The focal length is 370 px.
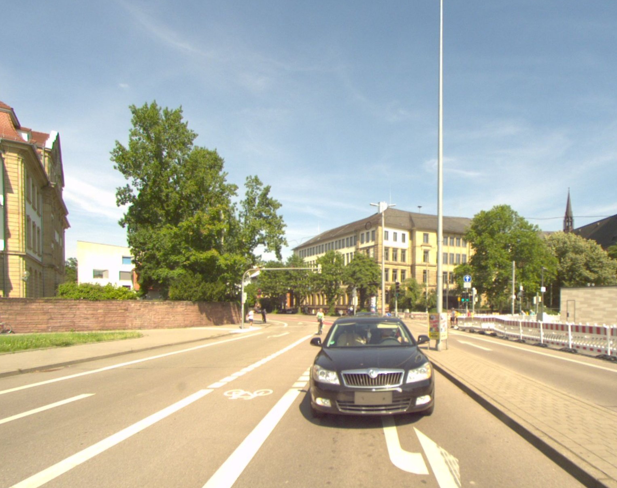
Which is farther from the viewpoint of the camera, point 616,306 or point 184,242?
point 184,242

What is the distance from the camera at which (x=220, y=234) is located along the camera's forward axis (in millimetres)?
35448

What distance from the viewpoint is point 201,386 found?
848cm

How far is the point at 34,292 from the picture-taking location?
3906cm

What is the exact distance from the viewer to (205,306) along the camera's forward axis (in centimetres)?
3490

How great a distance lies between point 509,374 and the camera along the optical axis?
817cm

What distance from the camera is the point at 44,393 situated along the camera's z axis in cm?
847

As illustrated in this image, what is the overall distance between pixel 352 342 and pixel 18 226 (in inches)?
1507

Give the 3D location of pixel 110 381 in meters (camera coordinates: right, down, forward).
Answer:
(-4.93, 3.52, 9.62)

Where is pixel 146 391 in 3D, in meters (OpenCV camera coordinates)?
(-3.48, 3.24, 8.16)

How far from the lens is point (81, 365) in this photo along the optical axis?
1262cm

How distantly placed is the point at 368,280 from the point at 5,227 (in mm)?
48684

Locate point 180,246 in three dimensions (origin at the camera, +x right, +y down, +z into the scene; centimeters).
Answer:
(-1137, 50, 3636)

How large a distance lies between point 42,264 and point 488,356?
46.8 metres

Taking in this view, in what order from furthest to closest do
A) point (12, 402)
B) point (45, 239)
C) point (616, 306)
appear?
1. point (45, 239)
2. point (616, 306)
3. point (12, 402)

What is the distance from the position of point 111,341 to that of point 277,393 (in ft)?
47.9

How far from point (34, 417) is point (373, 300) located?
212 ft

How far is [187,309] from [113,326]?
6.27 metres

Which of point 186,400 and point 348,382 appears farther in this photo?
point 186,400

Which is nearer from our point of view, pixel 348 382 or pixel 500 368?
pixel 348 382

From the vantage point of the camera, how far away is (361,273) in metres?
67.8

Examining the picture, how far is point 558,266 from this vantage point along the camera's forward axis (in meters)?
59.5

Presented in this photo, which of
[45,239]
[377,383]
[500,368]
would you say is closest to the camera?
[377,383]
